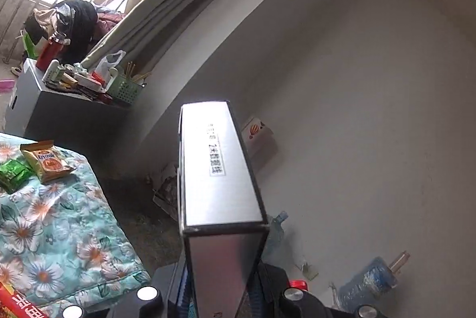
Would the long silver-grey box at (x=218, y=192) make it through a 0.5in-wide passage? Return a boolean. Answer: false
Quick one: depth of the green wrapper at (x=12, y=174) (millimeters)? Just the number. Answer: 305
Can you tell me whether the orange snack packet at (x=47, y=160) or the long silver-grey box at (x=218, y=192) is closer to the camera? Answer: long silver-grey box
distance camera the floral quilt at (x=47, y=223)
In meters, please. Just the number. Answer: 0.313
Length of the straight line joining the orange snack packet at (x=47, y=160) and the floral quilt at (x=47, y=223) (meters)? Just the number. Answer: 0.149
